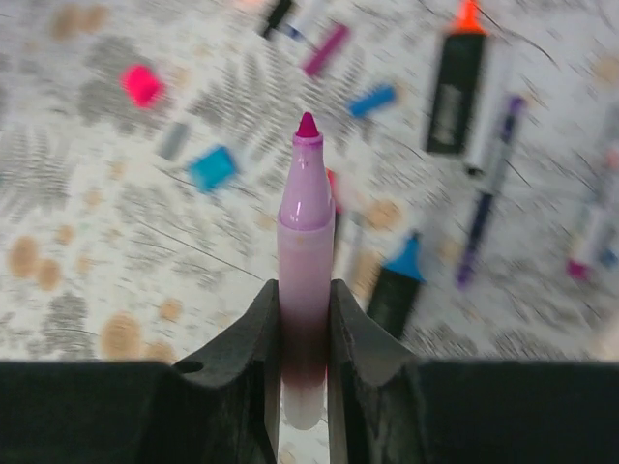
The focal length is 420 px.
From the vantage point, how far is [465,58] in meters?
0.25

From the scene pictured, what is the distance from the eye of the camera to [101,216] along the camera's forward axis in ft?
1.17

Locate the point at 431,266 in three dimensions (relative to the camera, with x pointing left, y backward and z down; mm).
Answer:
(-73, -249, 21)

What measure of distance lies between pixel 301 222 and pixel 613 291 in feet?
0.64

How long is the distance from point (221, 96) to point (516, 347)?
269 mm

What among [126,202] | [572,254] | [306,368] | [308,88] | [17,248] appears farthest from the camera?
[17,248]

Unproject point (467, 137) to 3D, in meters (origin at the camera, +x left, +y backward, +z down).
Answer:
(-0.092, -0.245, -0.055)

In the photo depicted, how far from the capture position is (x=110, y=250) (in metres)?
0.35

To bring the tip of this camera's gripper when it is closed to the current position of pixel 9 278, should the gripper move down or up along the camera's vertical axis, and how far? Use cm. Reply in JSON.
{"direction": "down", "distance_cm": 2.4}

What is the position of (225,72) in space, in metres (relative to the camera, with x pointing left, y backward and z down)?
(0.066, -0.331, -0.127)

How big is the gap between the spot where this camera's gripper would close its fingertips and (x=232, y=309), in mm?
158

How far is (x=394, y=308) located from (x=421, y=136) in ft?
0.36

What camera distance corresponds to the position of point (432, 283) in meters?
0.25

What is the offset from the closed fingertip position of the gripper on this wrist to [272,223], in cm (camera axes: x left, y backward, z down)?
(2.4, -14.5, -2.6)

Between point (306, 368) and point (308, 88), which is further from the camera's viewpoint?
point (308, 88)

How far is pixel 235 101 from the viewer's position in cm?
32.3

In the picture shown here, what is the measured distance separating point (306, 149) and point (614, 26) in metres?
0.24

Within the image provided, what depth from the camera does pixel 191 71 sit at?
34.5 cm

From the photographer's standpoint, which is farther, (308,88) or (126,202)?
(126,202)

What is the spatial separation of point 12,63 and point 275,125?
34.1cm

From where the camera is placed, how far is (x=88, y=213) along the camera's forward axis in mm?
363

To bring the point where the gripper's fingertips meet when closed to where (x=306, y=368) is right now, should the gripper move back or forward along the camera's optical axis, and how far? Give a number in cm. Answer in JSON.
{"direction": "back", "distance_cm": 2.3}

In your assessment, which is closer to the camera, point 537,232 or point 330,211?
point 330,211

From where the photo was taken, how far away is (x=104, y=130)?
0.37 meters

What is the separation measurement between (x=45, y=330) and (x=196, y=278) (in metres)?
0.16

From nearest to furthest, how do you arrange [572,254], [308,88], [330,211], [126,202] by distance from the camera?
[330,211], [572,254], [308,88], [126,202]

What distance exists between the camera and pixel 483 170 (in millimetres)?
242
